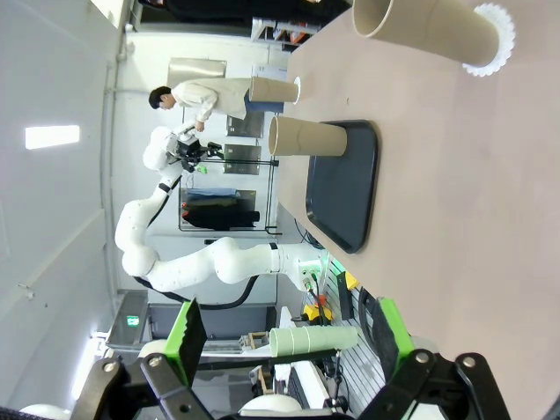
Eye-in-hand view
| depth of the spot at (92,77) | 303.6 cm |
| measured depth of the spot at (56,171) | 251.3 cm |
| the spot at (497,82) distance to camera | 28.0 cm |
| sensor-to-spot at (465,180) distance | 34.5 cm |
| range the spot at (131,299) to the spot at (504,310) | 527.0 cm |
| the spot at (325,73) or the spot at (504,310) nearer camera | The spot at (504,310) |
